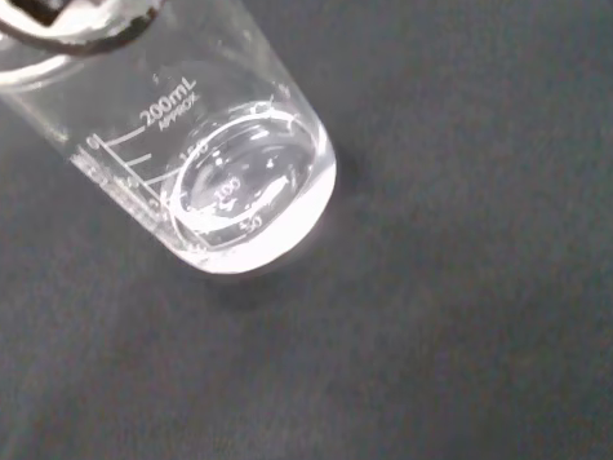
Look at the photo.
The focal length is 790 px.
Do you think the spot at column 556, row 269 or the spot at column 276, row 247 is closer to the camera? the spot at column 556, row 269
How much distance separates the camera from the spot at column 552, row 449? approx. 17.9 cm
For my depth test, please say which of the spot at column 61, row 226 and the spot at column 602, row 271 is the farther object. the spot at column 61, row 226
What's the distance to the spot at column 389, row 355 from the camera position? approx. 20.9 cm
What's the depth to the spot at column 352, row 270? approx. 22.9 cm
